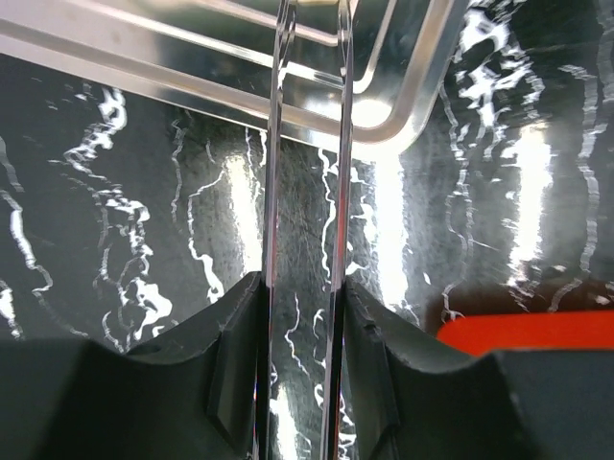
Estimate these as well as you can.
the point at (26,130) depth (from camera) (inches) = 10.2
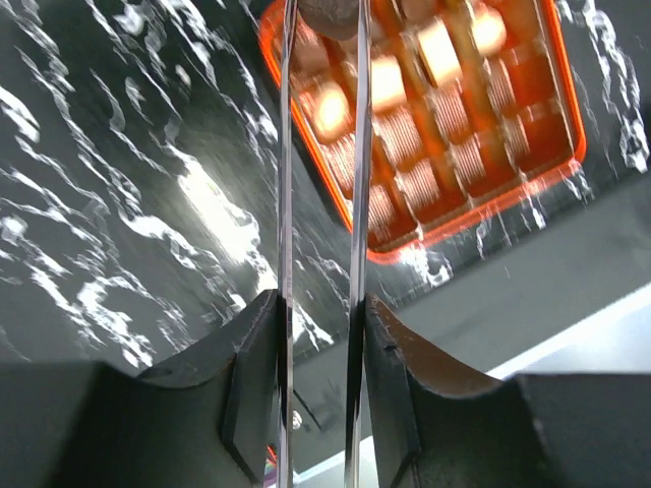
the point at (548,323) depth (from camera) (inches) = 15.8
